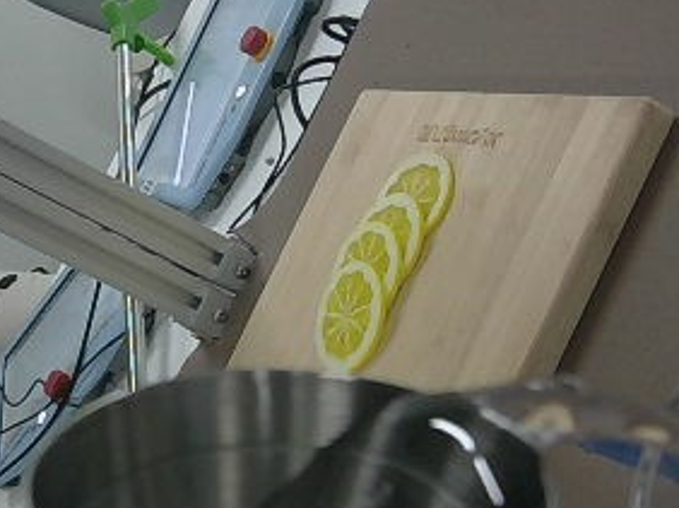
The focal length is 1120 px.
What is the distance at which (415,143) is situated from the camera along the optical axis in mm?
618

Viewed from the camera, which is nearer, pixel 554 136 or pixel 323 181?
pixel 554 136

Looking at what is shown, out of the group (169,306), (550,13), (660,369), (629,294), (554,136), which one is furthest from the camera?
(169,306)

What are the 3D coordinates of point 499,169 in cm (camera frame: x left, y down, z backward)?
(-7.5, -4.0, -55.0)

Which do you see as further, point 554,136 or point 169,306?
point 169,306

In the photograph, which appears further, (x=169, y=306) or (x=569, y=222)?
(x=169, y=306)

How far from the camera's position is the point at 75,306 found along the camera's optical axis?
1194mm

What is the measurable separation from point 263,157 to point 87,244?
15.09 inches

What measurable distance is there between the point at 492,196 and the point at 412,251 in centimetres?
4.9

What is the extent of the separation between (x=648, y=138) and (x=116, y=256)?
33.5cm

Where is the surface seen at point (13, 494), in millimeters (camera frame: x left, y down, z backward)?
(354, 264, -1194)

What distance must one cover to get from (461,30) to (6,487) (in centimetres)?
77.8

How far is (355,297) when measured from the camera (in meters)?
0.583

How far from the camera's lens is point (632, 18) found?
550 millimetres

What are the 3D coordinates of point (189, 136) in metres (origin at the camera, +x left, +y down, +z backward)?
(0.156, -0.123, -1.155)

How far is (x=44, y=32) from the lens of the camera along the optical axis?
2.579 m

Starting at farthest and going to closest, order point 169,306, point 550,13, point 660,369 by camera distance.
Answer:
point 169,306, point 550,13, point 660,369

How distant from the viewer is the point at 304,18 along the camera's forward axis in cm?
108.8

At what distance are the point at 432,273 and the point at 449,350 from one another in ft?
0.160

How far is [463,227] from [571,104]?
0.248 ft

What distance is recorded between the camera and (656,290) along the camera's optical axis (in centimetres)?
46.4

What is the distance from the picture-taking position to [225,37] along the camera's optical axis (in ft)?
3.909

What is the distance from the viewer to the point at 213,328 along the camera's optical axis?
0.725m
